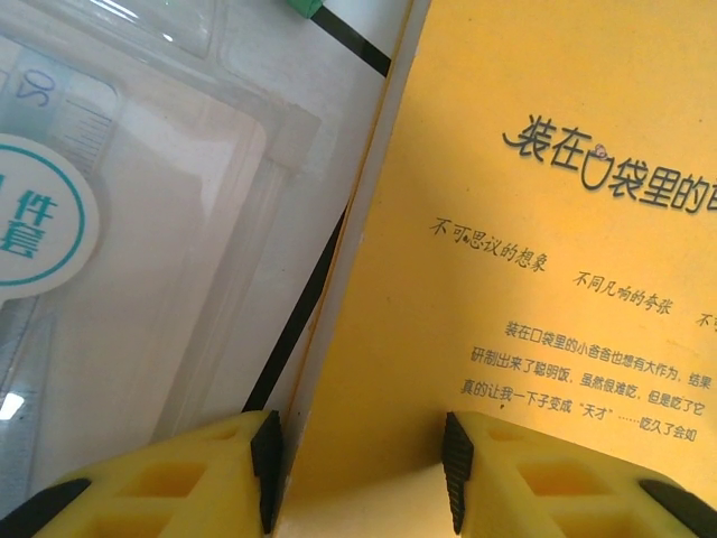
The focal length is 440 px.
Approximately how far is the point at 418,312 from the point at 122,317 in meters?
0.053

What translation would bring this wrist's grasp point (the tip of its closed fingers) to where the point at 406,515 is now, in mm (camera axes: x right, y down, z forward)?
(9, 16, -4)

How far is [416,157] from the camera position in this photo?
81mm

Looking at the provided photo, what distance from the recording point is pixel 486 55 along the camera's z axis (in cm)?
8.2

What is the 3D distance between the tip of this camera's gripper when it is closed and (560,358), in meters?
0.045

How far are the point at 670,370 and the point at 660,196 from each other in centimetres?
4.2

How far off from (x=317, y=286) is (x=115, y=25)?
0.187ft

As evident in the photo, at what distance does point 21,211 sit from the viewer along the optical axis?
0.216 ft

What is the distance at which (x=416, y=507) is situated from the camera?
0.296 ft

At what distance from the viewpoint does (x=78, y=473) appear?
0.066 metres

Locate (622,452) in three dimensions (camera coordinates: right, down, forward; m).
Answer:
(0.063, 0.043, 0.103)

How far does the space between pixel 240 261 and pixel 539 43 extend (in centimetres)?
7.1

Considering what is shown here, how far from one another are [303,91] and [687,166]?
0.088 m

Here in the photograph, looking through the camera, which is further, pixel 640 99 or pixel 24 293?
pixel 640 99

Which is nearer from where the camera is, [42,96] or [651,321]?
[42,96]

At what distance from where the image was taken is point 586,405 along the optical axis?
0.325 feet

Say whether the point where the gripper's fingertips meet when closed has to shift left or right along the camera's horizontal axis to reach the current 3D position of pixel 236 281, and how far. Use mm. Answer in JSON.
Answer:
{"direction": "left", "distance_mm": 24}

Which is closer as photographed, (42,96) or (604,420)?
(42,96)

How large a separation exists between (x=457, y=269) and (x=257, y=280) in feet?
0.128

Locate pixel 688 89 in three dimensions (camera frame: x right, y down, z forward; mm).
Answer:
(74, -41, 98)

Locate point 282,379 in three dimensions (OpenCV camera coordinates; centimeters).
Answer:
(-1.5, 2.2, 9.2)

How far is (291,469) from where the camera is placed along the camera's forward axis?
0.272 feet

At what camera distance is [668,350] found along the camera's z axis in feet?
0.342

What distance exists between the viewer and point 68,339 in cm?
7.2
